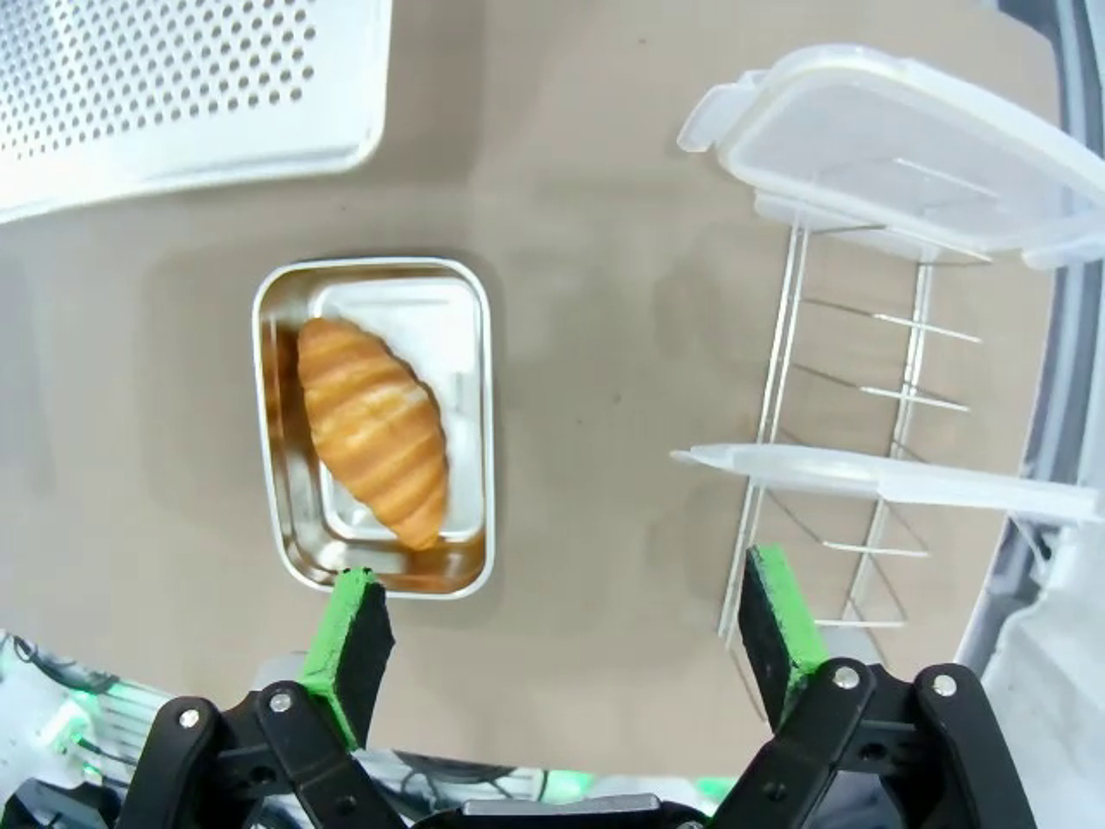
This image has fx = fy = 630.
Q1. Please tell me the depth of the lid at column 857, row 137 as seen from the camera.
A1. The z-distance from the camera to the lid at column 857, row 137 is 22.3 cm.

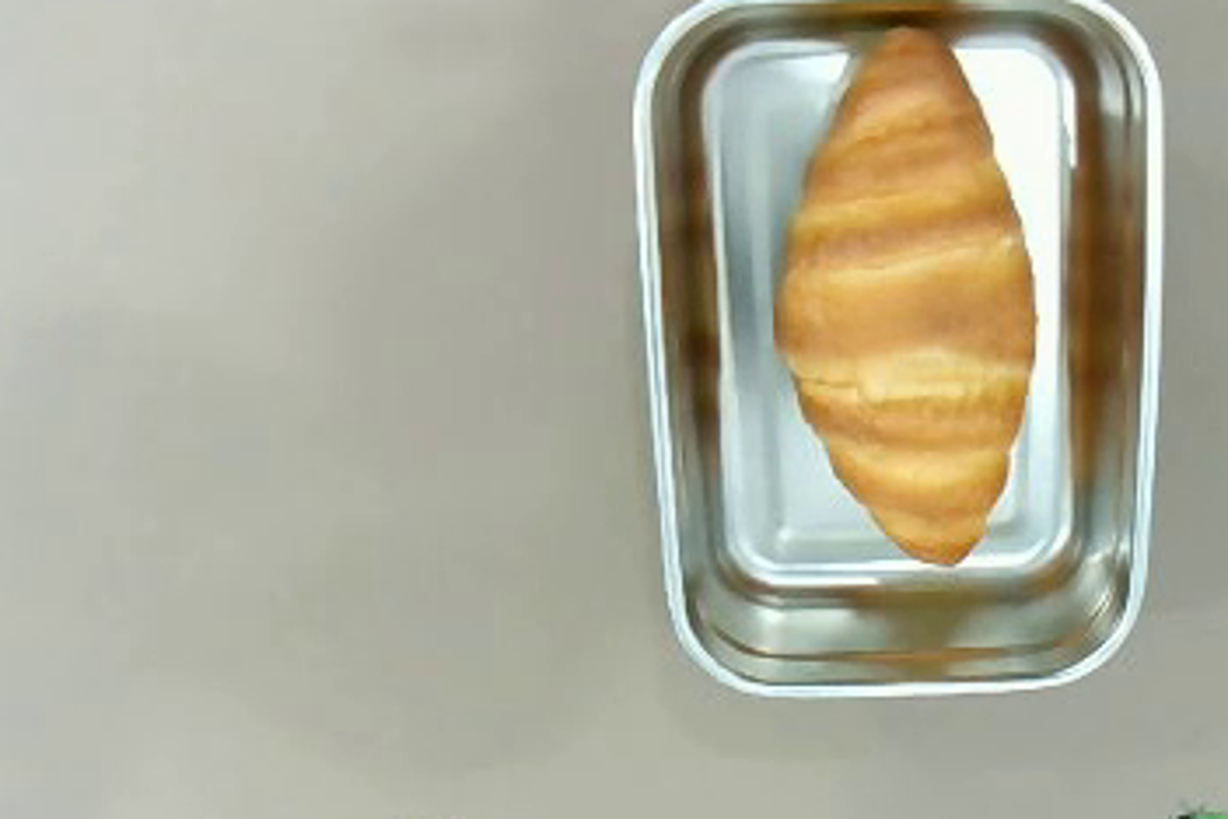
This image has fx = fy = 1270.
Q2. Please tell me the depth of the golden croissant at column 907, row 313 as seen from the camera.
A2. The z-distance from the camera to the golden croissant at column 907, row 313 is 31.1 cm.

